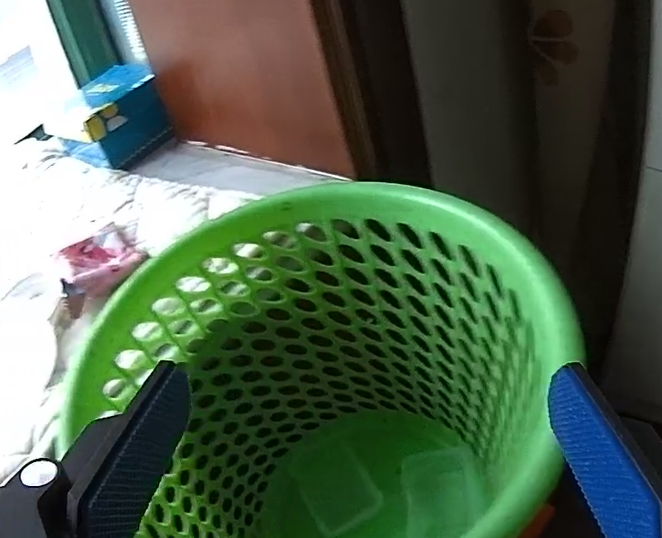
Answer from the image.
Where along the depth axis is the point at (65, 219), counting from the camera?
=> 538 mm
Range to the point at (375, 438)?
=> 431 mm
Which object, the point at (357, 389) or the point at (238, 235), has more distance to the camera?
=> the point at (357, 389)
What's the z-distance of the point at (431, 52) from the camera?
=> 438 mm
Using depth, how far is the point at (375, 438) from the point at (431, 52)?
=> 356 mm
